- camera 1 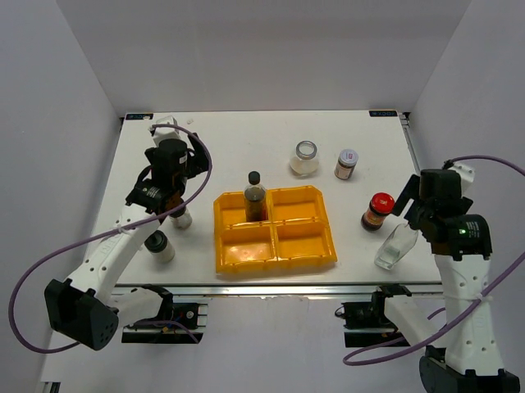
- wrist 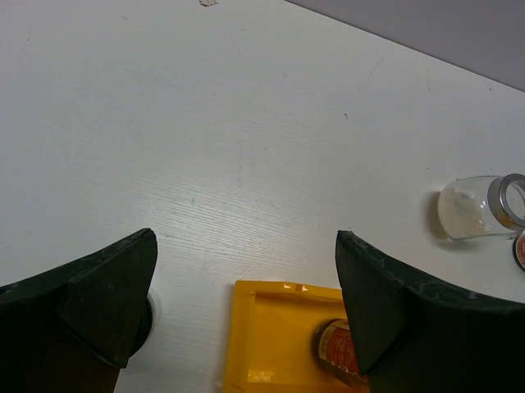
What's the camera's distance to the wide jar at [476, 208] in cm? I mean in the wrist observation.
39.8 cm.
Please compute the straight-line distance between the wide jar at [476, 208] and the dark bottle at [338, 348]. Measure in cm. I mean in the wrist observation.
25.0 cm.
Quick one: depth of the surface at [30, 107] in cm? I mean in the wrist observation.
37.6 cm.
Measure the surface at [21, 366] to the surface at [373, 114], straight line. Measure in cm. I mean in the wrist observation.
50.9 cm.
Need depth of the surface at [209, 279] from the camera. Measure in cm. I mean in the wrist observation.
37.5 cm.
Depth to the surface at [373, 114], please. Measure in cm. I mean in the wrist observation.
49.1 cm.
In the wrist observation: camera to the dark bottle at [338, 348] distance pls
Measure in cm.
31.6 cm.
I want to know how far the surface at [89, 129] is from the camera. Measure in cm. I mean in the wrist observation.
38.6 cm.
